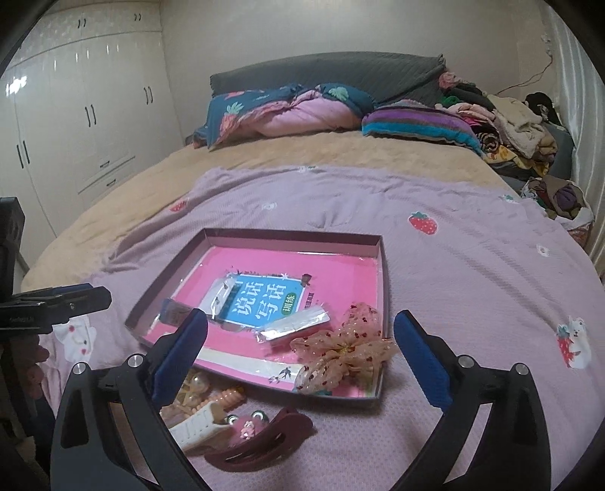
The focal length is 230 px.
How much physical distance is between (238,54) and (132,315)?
252.0cm

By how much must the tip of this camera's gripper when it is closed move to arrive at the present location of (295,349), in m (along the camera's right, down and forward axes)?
(-0.006, 0.060, 0.077)

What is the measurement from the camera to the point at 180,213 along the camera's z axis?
20.18 inches

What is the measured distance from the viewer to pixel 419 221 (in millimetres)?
391

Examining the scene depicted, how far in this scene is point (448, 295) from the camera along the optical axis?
252mm

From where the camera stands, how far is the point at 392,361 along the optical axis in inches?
7.99

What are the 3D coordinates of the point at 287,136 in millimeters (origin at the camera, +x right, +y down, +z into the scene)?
(-72, -627, 1195)

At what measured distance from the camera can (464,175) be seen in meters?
0.576

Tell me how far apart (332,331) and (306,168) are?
0.506 meters

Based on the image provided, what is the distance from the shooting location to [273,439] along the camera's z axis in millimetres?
138

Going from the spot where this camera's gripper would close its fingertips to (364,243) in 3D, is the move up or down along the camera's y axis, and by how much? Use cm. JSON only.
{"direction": "up", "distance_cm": 4.2}

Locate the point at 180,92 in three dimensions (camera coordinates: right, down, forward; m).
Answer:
(-1.433, -1.857, 2.029)

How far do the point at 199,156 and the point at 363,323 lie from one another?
4.215 ft

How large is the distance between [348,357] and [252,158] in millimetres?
891

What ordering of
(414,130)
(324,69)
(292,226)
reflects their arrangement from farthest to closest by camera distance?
(324,69) > (414,130) > (292,226)

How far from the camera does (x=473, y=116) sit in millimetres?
979

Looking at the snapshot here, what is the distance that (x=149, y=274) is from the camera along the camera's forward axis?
357mm

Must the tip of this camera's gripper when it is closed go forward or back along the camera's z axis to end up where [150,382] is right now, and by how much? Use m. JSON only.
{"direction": "back", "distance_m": 0.073}

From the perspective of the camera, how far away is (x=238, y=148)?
1.124 meters

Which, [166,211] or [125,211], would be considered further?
[125,211]

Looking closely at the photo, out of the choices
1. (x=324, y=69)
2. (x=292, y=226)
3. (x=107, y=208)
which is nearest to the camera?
(x=292, y=226)

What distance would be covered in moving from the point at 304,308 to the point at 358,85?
192.6 centimetres

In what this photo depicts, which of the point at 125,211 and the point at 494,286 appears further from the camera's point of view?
the point at 125,211

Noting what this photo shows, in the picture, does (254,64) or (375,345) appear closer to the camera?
(375,345)

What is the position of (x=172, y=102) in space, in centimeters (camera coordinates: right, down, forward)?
(-157.8, -178.2, 211.2)

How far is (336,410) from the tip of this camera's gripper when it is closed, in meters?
0.124

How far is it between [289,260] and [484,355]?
0.298 m
